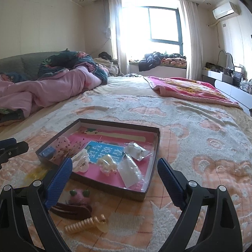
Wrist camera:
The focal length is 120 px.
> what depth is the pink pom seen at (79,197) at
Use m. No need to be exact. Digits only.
0.17
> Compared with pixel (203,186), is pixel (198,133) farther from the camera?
yes
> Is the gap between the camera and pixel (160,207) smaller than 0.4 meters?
yes
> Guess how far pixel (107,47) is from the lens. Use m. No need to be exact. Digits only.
2.35
